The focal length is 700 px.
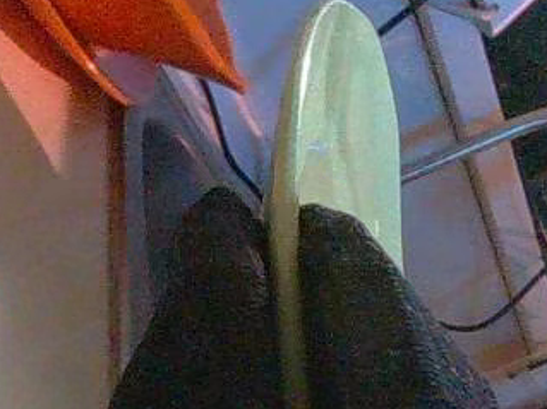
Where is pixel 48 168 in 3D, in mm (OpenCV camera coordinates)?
(-73, -11, 223)

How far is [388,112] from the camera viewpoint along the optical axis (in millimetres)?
208

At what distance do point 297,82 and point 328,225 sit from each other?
33 mm

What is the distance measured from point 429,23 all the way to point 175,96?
219 mm

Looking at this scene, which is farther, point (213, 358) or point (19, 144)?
point (19, 144)

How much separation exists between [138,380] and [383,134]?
0.497 ft

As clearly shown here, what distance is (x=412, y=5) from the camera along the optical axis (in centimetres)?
48.5

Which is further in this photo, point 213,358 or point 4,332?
point 4,332

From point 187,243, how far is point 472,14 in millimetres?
517

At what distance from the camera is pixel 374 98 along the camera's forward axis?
20.0 centimetres

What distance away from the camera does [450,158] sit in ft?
1.976

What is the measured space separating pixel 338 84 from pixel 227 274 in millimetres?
119

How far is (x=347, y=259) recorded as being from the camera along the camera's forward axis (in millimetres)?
78

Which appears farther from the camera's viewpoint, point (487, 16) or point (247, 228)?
point (487, 16)

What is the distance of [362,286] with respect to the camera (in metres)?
0.074

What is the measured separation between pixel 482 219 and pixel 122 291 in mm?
543

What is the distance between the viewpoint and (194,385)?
0.208 ft

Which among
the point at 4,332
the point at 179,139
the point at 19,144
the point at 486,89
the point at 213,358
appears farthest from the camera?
the point at 486,89

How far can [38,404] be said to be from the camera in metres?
0.157

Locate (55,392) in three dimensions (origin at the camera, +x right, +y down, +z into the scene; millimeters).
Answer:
(-53, 46, 168)

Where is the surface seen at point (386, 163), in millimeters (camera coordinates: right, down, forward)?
(33, -12, 209)

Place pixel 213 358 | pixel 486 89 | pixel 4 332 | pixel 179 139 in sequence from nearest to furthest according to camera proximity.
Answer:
pixel 213 358, pixel 4 332, pixel 179 139, pixel 486 89

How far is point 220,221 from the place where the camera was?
83 millimetres
